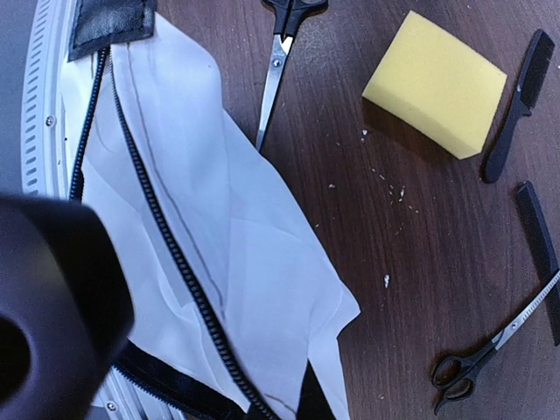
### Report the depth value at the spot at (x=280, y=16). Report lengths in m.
0.197 m

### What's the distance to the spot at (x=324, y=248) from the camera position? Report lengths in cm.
19.8 cm

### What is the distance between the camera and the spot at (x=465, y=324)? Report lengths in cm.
19.1 cm

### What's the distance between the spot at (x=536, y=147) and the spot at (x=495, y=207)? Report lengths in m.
0.073 m

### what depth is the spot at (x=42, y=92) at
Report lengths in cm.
21.2 cm

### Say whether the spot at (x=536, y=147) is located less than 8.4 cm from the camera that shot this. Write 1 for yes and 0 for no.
0

